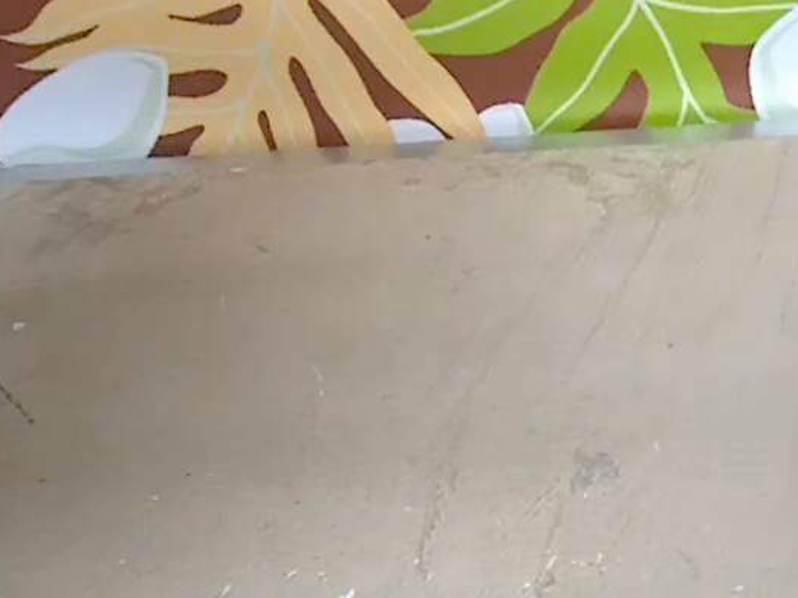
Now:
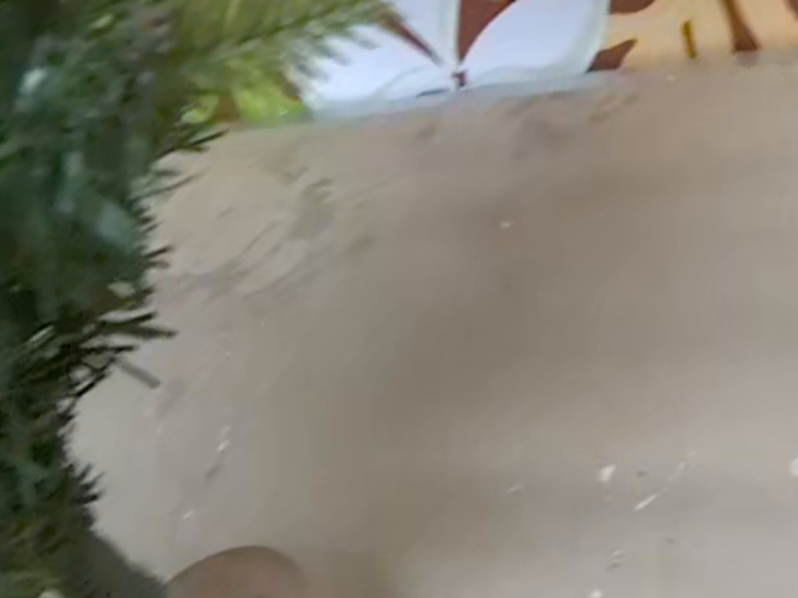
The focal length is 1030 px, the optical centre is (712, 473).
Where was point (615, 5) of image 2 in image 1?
[175, 87]
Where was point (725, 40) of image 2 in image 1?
[306, 134]
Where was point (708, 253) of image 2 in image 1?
[263, 362]
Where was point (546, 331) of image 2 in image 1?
[58, 452]
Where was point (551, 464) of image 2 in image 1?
out of view
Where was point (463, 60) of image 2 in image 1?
out of view
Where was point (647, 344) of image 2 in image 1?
[182, 467]
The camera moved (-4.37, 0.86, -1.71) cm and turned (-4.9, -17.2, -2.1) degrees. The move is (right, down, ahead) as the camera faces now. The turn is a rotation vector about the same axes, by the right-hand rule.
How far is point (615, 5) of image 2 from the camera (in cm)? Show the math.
Match in image 1: (175, 87)
Lens distortion: small, but non-square pixels can throw off triangulation
Depth ~ 54.6 cm
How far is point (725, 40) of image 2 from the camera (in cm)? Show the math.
Match in image 1: (306, 134)
Lens distortion: small, but non-square pixels can throw off triangulation
Depth ~ 54.4 cm
